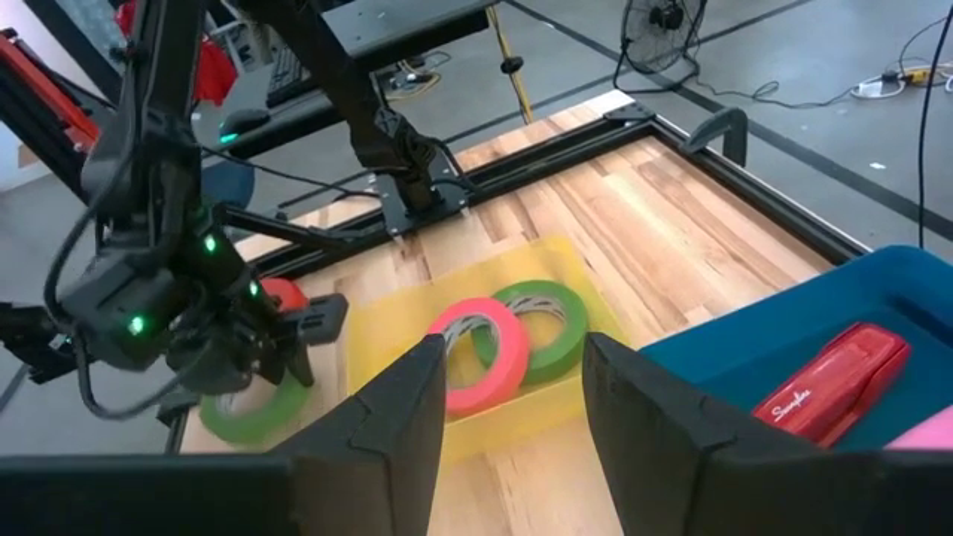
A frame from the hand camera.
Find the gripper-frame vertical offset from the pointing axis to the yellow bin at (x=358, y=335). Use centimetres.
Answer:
Move the gripper 19.4 centimetres down.
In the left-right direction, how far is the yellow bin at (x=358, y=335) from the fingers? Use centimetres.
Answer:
It comes to 13.5 centimetres left.
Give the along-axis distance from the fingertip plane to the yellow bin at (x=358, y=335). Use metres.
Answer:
0.370 metres or so.
